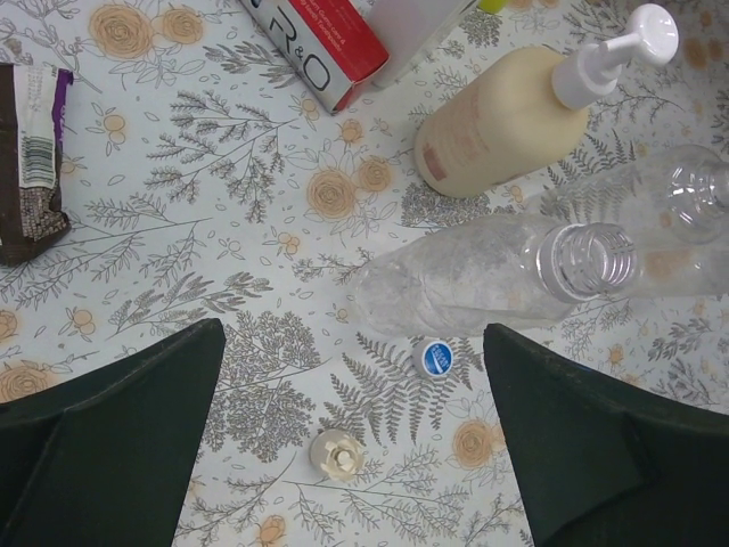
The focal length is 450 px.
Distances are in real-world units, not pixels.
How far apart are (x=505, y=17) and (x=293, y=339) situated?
364 mm

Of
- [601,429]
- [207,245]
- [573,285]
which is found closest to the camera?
[601,429]

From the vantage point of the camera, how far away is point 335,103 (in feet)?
1.105

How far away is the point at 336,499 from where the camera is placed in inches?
13.03

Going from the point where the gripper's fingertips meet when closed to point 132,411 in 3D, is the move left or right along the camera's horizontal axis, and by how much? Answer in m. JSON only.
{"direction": "left", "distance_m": 0.045}

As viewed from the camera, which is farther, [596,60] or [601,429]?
[596,60]

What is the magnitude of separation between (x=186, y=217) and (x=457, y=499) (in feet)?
1.008

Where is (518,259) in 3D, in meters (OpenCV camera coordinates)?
(0.067, -0.008, 0.183)

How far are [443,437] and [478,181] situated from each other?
20.6cm

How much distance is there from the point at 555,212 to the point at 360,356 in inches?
8.25

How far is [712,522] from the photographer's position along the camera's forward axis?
5.7cm

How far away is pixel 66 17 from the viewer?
29.4 centimetres

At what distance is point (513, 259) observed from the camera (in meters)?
0.185

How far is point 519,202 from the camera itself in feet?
1.356

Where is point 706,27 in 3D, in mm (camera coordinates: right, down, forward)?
(423, -301, 534)

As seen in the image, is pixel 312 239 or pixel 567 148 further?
pixel 312 239

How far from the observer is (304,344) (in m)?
0.332

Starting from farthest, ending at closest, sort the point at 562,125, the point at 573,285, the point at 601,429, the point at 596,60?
the point at 562,125 > the point at 596,60 > the point at 573,285 > the point at 601,429

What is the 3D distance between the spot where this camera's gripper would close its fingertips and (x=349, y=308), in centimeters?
19.7

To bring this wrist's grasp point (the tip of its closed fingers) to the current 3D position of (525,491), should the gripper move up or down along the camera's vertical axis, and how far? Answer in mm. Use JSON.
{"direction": "down", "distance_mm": 36}

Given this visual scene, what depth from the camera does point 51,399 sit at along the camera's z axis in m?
0.082

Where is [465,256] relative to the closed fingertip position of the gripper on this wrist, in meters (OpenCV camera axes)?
(0.051, -0.027, 0.054)

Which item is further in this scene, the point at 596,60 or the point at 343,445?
the point at 343,445

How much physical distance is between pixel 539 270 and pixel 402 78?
266mm

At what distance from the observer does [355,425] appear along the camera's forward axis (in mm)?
341

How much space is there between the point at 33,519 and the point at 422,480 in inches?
13.07

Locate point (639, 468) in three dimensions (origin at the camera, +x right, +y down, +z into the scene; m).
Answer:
(0.043, 0.029, 0.067)
